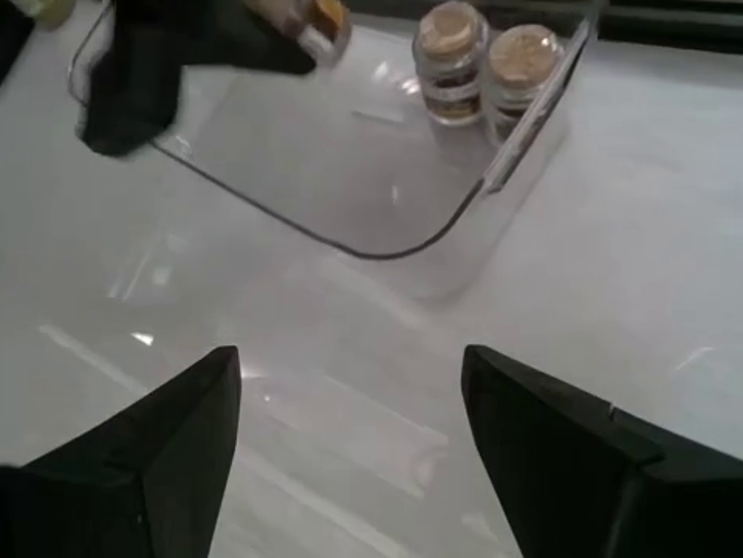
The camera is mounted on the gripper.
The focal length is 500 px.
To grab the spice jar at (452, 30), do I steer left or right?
right
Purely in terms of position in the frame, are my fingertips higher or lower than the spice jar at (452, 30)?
lower
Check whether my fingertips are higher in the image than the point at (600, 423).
yes
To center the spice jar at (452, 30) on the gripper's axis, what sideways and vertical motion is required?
0.060 meters to the right, then 0.086 meters up
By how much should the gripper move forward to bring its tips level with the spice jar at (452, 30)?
0.180 meters
